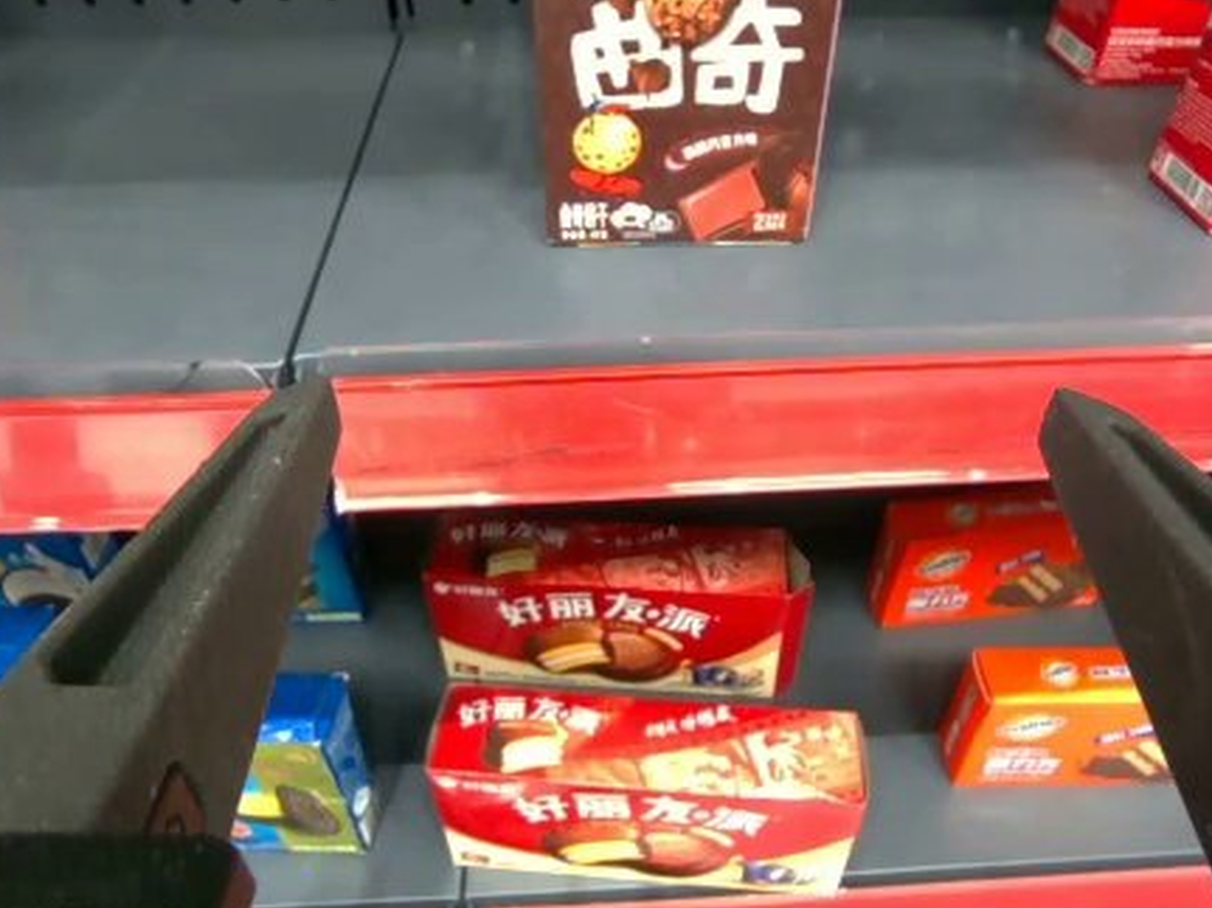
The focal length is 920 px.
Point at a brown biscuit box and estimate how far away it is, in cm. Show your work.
Location: (681, 15)
Edge pixels: (541, 88), (825, 88)
Size in pixels = 825 - 541 = 284 px
Actual size ≈ 8.9 cm
Depth = focal length * actual size / size in pixels = 920 * 8.9 / 284 = 28.8 cm
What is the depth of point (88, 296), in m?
0.31
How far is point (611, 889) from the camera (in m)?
0.57
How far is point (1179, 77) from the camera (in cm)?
42.6
